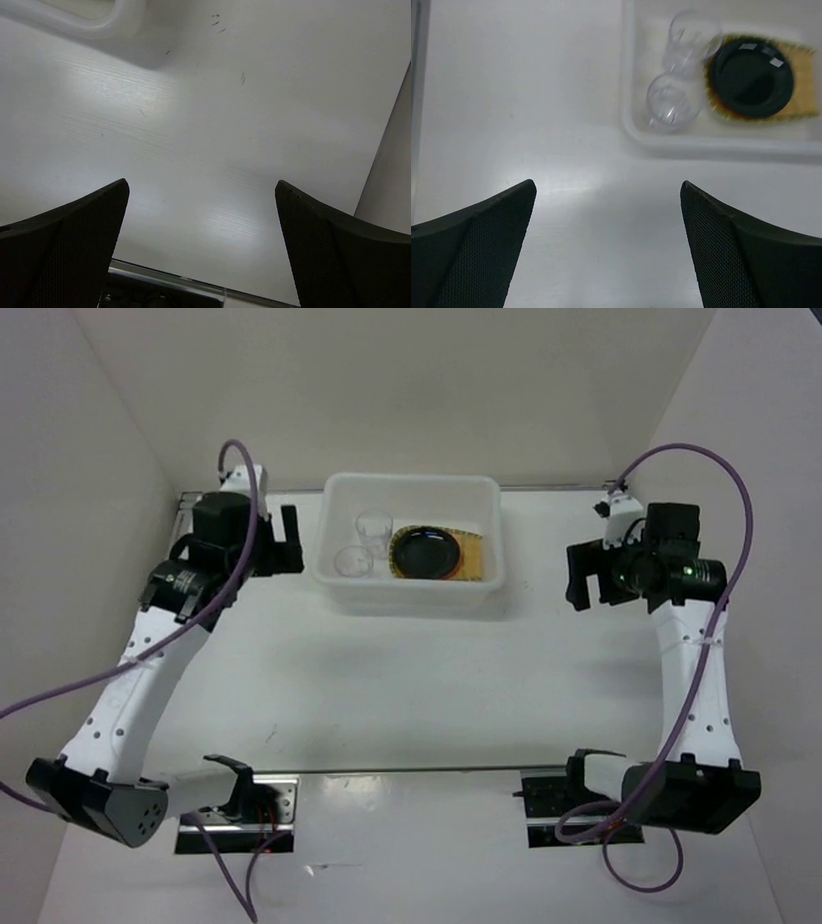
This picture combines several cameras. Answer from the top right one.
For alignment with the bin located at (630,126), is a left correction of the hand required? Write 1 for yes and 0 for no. 0
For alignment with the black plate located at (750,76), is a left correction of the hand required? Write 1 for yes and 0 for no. 0
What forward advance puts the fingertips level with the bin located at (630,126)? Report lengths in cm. 16.2 centimetres
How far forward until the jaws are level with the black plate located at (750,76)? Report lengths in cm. 31.5 centimetres
